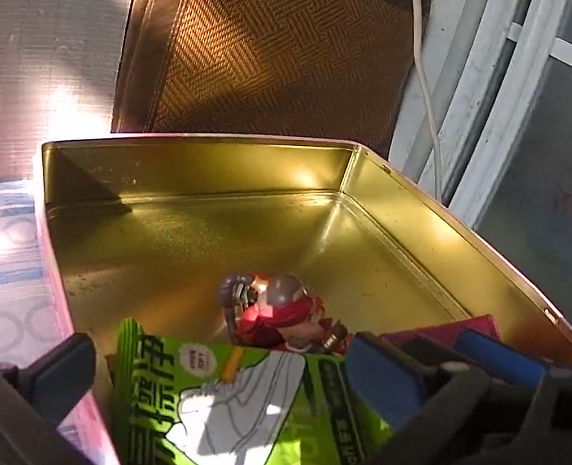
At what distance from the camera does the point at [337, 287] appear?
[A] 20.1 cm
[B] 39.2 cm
B
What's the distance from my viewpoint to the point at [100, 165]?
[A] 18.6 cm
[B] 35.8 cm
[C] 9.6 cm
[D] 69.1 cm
B
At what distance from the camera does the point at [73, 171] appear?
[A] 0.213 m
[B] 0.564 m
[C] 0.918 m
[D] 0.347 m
D
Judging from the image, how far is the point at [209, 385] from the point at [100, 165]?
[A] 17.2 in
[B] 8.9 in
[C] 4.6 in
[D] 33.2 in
B
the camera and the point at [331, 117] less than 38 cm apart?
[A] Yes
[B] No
B
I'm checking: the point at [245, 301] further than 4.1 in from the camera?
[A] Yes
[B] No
A
